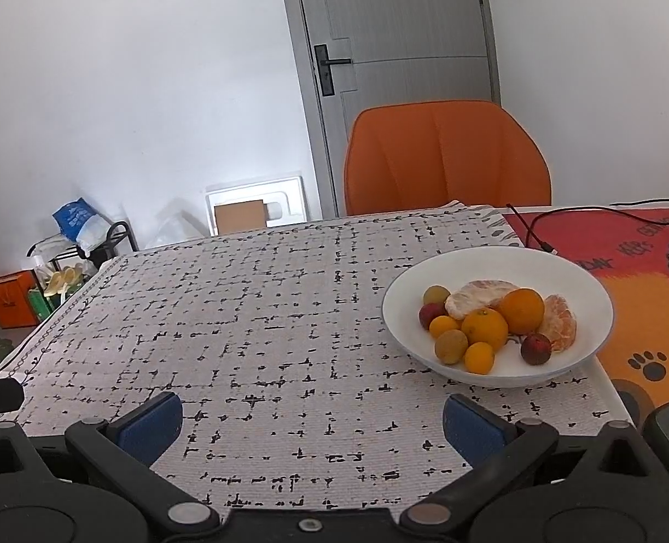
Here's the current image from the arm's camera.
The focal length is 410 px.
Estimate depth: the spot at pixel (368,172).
82.9 cm
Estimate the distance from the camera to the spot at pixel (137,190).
187.2 cm
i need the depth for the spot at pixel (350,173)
81.8 cm
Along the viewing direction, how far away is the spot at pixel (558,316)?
31.0 cm
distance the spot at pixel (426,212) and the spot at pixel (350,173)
23.4 cm
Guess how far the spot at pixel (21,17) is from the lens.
138.2 cm
